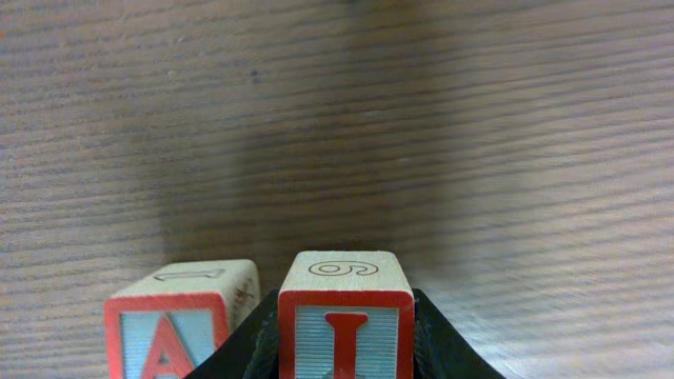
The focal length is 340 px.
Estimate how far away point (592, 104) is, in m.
0.108
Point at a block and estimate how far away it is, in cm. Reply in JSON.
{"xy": [344, 295], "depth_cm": 7.3}
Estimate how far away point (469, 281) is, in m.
0.111
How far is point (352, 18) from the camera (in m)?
0.106
